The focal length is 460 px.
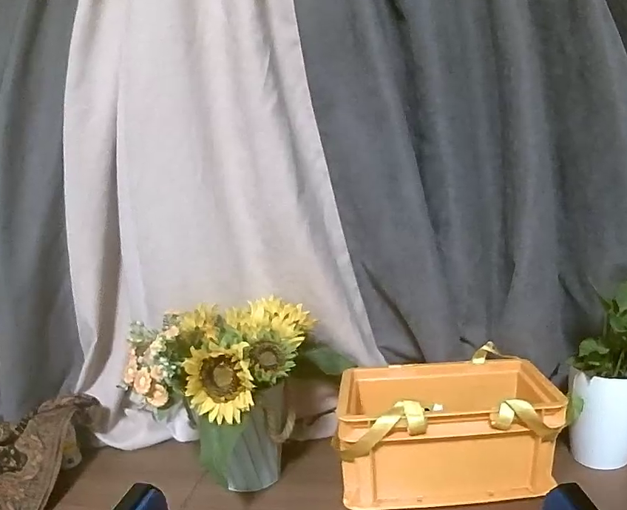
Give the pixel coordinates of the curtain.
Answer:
(360, 112)

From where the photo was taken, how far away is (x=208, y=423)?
523 millimetres

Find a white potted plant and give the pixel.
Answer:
[611, 402]

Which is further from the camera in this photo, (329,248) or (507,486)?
(329,248)

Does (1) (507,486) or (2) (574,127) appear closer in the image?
(1) (507,486)

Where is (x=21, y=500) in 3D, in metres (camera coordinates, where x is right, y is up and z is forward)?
(-0.484, -0.351, 0.542)

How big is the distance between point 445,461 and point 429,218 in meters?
0.35

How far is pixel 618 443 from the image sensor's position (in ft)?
1.66

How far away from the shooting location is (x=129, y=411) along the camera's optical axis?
808 millimetres

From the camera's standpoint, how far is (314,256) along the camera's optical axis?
0.70 metres

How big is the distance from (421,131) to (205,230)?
36.4cm

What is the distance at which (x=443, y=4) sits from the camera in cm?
63.2

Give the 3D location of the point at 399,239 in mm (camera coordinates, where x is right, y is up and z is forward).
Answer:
(128, 25, 678)

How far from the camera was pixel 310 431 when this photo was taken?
749 mm

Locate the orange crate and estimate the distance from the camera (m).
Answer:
(445,446), 0.496 m

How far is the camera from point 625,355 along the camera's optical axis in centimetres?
53.9

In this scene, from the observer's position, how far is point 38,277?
0.77 meters

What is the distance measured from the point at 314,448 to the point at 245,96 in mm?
578

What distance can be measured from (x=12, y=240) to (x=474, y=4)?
90.1 centimetres

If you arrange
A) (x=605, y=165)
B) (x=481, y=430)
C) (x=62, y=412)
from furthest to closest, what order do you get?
(x=62, y=412), (x=605, y=165), (x=481, y=430)
